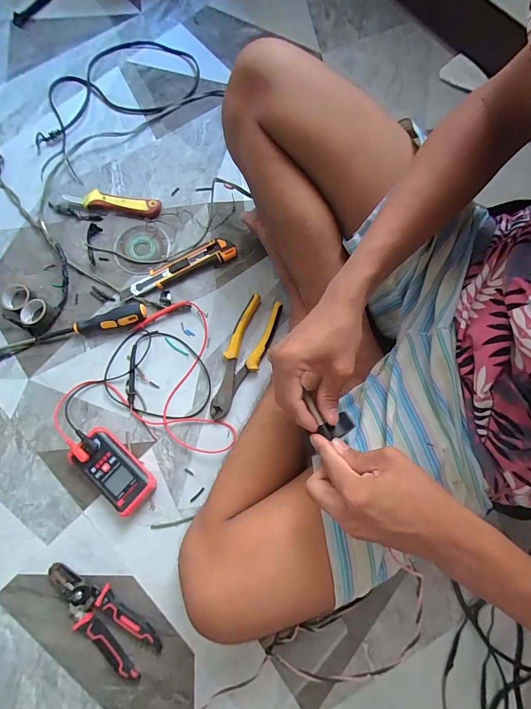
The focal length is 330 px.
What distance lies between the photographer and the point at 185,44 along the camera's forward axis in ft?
2.07

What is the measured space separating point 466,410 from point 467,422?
13 millimetres

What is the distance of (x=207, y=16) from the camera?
64.8 centimetres

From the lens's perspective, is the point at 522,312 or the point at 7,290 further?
the point at 7,290

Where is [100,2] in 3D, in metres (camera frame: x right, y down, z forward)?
(-0.330, -0.703, 0.665)

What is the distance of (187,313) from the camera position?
0.53m

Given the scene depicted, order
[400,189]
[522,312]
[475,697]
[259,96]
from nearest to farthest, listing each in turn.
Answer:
1. [522,312]
2. [400,189]
3. [259,96]
4. [475,697]

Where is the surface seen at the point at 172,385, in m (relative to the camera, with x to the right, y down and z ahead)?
(-0.141, 0.048, 0.506)

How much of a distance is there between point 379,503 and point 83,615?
17.04 inches

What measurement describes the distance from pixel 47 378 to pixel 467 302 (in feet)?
1.89

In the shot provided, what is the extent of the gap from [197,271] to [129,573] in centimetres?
44.8

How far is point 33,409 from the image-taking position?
49.9cm

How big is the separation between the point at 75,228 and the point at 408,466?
1.999 feet

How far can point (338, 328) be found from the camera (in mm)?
304

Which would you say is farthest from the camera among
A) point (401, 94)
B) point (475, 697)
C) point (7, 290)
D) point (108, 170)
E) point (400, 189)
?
point (401, 94)

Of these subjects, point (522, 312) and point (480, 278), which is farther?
point (480, 278)

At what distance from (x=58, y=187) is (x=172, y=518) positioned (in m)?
0.58

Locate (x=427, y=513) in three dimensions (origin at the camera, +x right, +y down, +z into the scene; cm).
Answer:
(12.2, 12.0, 25.1)

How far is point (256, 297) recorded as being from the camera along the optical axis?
1.706 feet

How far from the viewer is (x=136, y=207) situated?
0.55 m

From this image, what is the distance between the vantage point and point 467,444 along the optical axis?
1.154 feet

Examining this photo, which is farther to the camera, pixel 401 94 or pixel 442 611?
pixel 401 94

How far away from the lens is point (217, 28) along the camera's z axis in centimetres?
64.9
